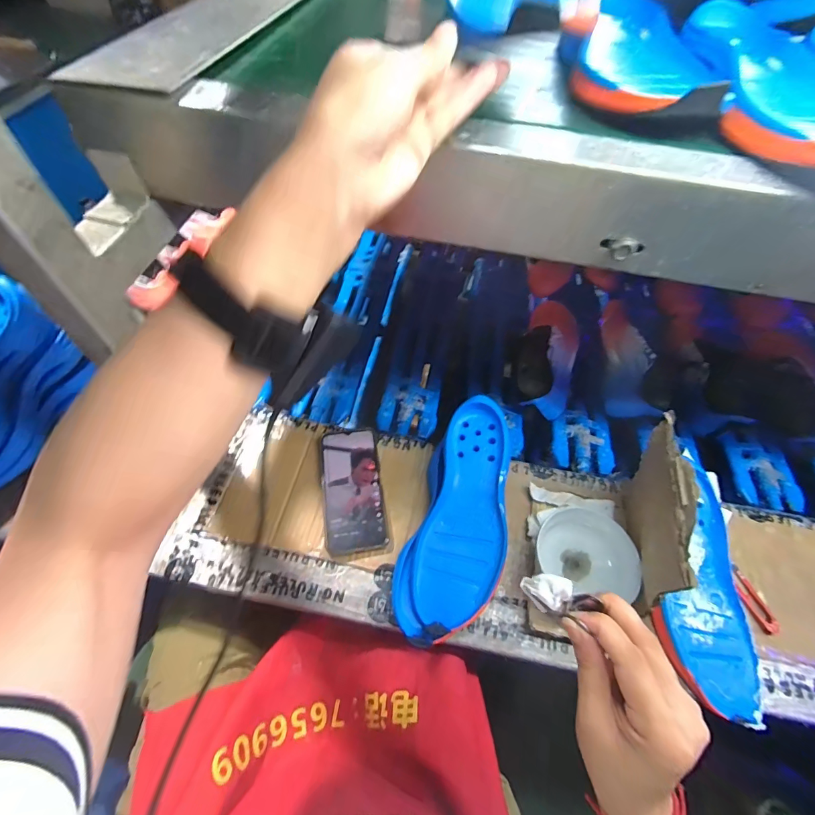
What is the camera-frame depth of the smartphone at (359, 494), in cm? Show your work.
Edge pixels: (349, 431), (358, 555)
Real size across the view ≈ 16.3 cm
Size in the image = √((358 - 349)² + (555 - 431)²) = 124 px
Focal length ≈ 390 px
Depth = focal length × real size / size in the image = 390 × 16.3 / 124 = 51.3 cm
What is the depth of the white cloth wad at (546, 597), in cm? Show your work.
Edge pixels: (520, 586), (573, 586)
Real size across the view ≈ 3.9 cm
Size in the image = 573 - 520 = 53 px
Depth = focal length × real size / size in the image = 390 × 3.9 / 53 = 28.7 cm
